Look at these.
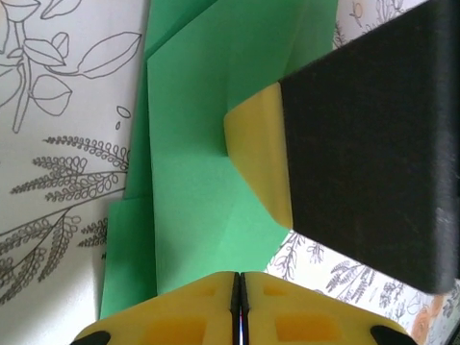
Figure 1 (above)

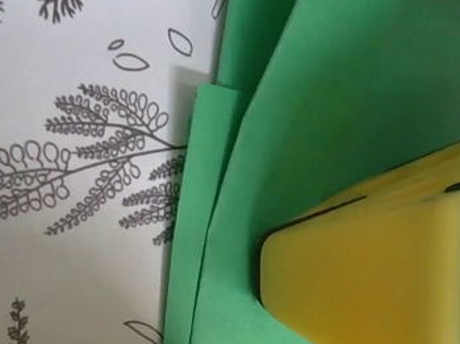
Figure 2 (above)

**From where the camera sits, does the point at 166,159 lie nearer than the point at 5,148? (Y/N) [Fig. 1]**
N

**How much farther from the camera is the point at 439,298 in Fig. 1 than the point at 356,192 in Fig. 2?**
8.6 inches

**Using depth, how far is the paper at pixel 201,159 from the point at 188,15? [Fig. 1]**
1.7 inches

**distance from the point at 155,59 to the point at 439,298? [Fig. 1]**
12.9 inches

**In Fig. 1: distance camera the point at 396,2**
8.0 inches

